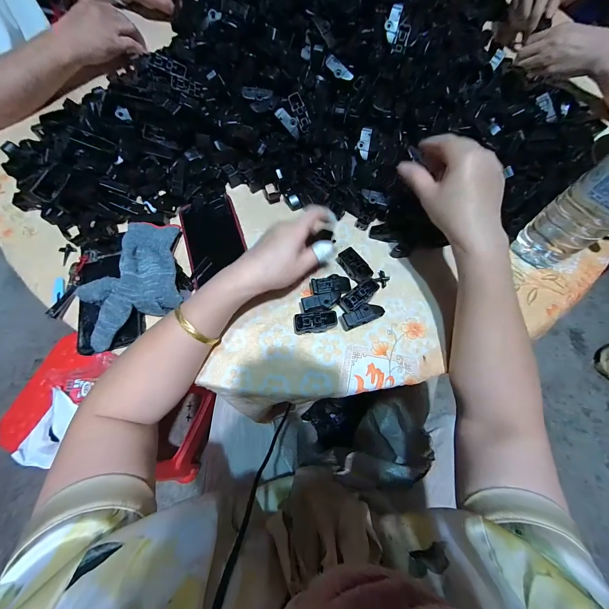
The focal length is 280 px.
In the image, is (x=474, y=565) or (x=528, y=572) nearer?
(x=528, y=572)

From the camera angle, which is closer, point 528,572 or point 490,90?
point 528,572

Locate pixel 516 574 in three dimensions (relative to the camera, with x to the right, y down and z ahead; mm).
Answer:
(143, 183, 187)

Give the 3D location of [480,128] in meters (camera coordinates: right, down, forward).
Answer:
(0.234, -0.233, 0.367)

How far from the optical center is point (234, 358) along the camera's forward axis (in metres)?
0.33

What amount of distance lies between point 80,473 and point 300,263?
0.908 feet

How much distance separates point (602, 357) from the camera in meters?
1.11

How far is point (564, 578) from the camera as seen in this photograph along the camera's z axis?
0.18m

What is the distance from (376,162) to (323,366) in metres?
0.29

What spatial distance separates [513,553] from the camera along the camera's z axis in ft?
0.65

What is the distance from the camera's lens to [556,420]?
1.08 m

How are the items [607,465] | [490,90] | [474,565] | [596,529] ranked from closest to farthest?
[474,565], [490,90], [596,529], [607,465]

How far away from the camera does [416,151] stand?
1.231 ft

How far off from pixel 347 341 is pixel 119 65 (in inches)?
26.58

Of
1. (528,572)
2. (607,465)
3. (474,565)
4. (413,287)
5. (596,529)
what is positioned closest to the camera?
(528,572)

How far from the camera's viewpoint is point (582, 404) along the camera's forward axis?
3.477ft

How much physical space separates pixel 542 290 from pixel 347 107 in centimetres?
36.1

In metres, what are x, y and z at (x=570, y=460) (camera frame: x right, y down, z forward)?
(0.998, 0.585, 1.041)

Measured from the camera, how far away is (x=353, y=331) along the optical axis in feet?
1.10

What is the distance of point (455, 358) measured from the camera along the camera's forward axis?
0.30 m

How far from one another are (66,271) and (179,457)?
2.259 ft

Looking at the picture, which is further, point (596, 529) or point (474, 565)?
point (596, 529)

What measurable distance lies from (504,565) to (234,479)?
15.93 inches
